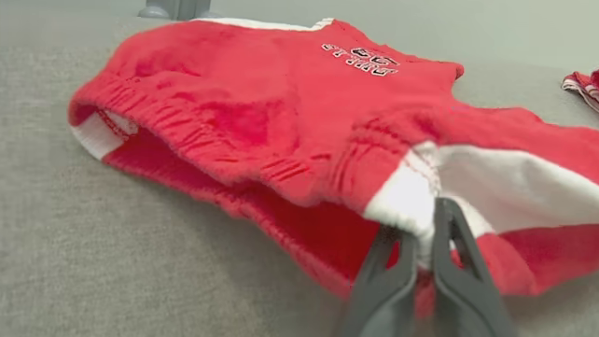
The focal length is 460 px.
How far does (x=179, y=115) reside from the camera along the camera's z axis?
20.9 centimetres

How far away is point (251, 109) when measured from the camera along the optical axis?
223 mm

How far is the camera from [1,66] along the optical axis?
10.32 inches

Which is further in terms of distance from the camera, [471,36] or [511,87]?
[471,36]

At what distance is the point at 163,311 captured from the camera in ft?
0.565

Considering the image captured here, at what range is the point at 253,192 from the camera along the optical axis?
0.616 ft

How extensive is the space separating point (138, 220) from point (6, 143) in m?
0.067

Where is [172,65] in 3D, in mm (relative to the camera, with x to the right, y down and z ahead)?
(-59, -50, 242)

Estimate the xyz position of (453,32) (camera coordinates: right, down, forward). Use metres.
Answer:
(0.280, -0.252, 0.806)

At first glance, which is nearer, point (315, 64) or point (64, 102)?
point (64, 102)

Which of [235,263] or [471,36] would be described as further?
[471,36]

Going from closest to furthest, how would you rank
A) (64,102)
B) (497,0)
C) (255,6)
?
(64,102)
(255,6)
(497,0)

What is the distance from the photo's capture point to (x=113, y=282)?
0.178 metres

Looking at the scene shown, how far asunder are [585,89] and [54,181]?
1.612 ft

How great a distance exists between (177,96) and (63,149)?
5.4 centimetres

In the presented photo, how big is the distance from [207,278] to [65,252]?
49 mm

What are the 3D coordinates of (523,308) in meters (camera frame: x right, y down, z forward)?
(0.108, 0.069, 0.203)

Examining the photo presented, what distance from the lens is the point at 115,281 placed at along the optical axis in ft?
0.585

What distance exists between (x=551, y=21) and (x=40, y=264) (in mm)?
971

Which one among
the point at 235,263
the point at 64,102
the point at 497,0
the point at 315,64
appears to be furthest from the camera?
the point at 497,0

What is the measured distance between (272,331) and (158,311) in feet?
0.132

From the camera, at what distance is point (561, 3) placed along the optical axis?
32.75 inches

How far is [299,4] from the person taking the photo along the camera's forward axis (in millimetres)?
691
